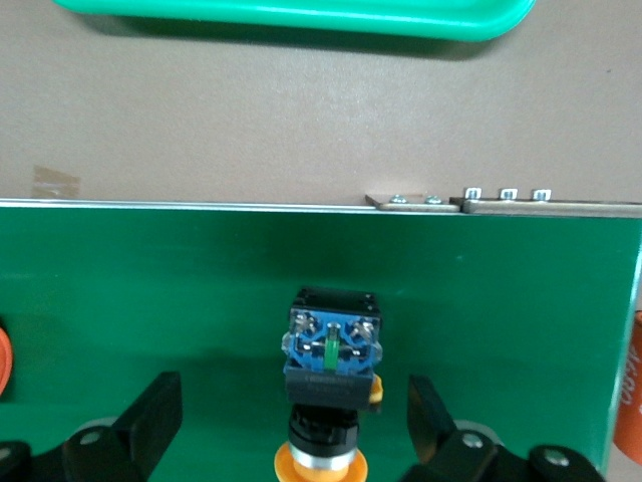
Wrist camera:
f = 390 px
1. gap between jaw tips and the green tray at x=439, y=19?
A) 0.107 metres
B) 0.180 metres
B)
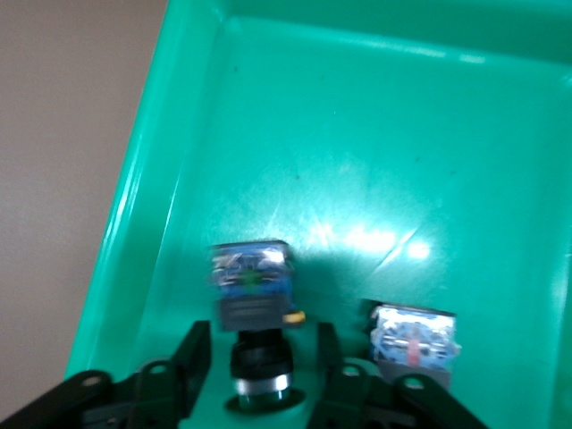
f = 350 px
2. gap between jaw tips and the green tray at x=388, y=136?
A) 0.012 metres
B) 0.058 metres
C) 0.127 metres
D) 0.027 metres
C)
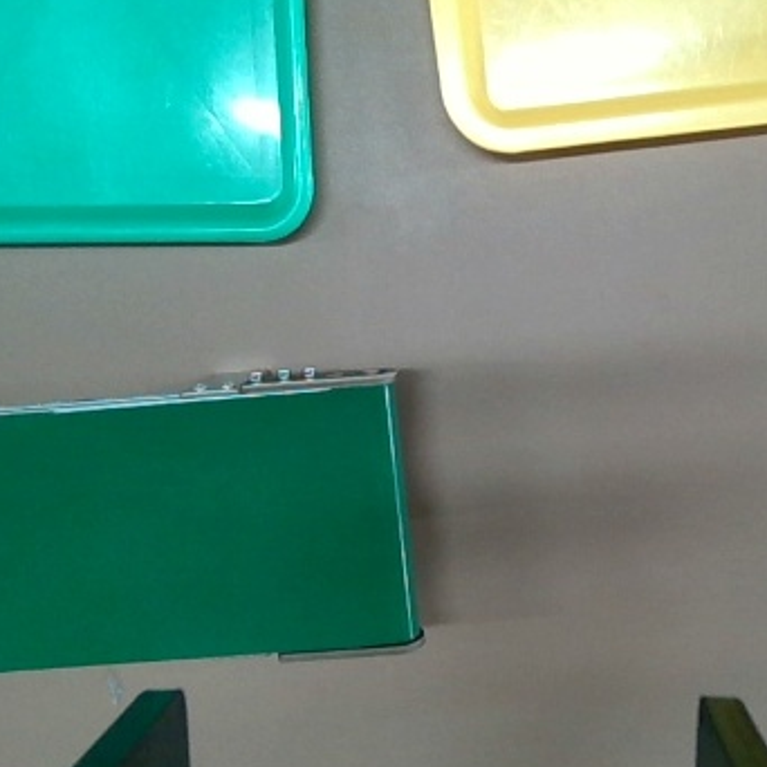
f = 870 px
3. gap between jaw tips and the yellow tray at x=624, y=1?
A) 0.436 metres
B) 0.808 metres
A)
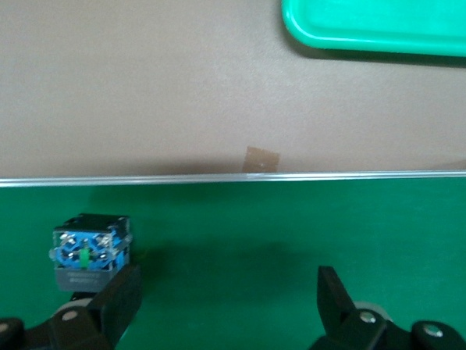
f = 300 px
4. gap between jaw tips and the green tray at x=427, y=14?
A) 0.133 metres
B) 0.496 metres
C) 0.069 metres
D) 0.257 metres
D)
